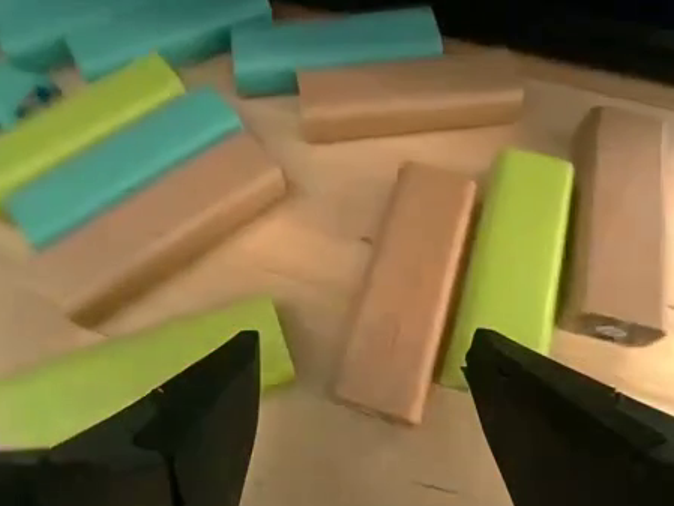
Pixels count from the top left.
(1) Does the tan wooden block @ (x=394, y=347) sit sideways between the teal block @ (x=110, y=171) and the image's left edge?
Solution: no
(2) To wedge a folded napkin into the gap between the tan wooden block @ (x=394, y=347) and the teal block @ (x=110, y=171), which side of the tan wooden block @ (x=394, y=347) should it go against, from the camera's view: left or right?
Solution: left
(3) If you index the photo as a matrix with rows counted from the top, does the teal block @ (x=110, y=171) sit in a later row than the tan wooden block @ (x=394, y=347)?
Solution: no
